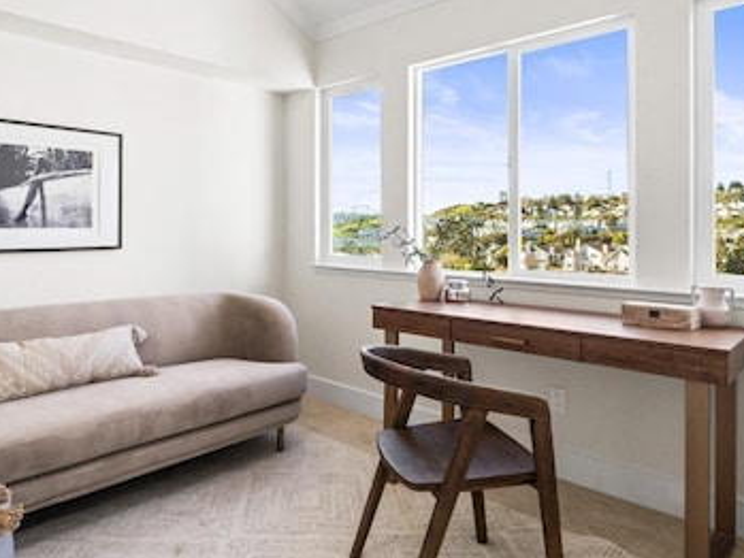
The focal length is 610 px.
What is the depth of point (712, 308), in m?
2.369
